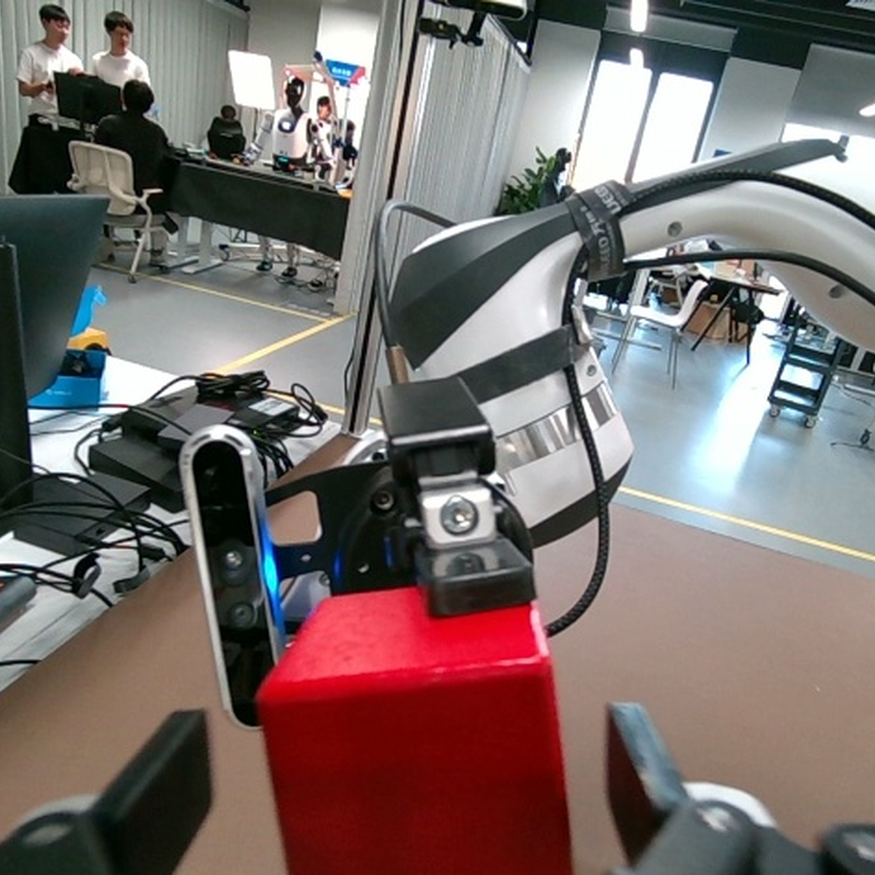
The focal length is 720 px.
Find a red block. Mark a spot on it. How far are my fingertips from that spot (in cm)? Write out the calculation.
Where the fingertips would meet: pixel (411, 724), depth ≈ 16.4 cm
Red block: pixel (410, 722), depth ≈ 14.1 cm
Forward = object depth - fingertip depth = 14.1 - 16.4 = -2.3 cm
Right of the fingertips ≈ 0.1 cm
Down from the fingertips ≈ -0.9 cm
Total distance = sqrt(forward^2 + right^2 + down^2) = sqrt((-2.3)^2 + 0.1^2 + (-0.9)^2) = 2.5 cm
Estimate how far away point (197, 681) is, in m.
0.709
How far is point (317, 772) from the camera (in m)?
0.141
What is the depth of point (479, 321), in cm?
39.5
